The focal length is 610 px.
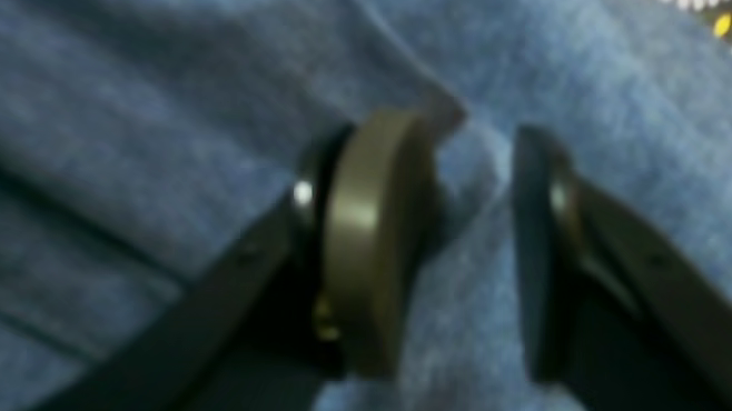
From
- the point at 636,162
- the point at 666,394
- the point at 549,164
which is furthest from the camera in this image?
the point at 636,162

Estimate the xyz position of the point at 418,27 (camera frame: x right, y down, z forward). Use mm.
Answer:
(11, -37, 126)

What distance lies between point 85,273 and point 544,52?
0.102 metres

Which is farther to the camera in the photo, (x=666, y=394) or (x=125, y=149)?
(x=125, y=149)

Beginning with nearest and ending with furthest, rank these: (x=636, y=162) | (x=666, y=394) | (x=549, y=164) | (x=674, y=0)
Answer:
(x=666, y=394)
(x=549, y=164)
(x=636, y=162)
(x=674, y=0)

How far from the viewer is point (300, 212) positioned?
8.8 centimetres

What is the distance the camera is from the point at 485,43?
12.3cm

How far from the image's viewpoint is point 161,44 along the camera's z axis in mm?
124

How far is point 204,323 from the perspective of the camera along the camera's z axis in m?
0.074

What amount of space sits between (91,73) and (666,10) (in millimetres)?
116

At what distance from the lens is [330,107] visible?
0.118 meters

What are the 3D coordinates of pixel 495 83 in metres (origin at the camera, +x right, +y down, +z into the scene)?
(0.027, -0.025, 0.123)

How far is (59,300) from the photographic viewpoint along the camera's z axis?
0.135 metres

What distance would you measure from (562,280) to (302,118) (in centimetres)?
6.0

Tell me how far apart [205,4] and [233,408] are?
84 millimetres

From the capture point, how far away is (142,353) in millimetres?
69

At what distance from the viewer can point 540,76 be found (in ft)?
0.393

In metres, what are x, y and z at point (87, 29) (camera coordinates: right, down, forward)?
(-0.053, -0.034, 0.128)

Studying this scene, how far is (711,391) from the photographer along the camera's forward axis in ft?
0.182

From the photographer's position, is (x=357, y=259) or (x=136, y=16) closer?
(x=357, y=259)

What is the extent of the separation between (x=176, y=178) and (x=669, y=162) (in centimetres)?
9.6

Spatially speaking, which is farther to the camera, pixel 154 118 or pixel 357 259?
pixel 154 118
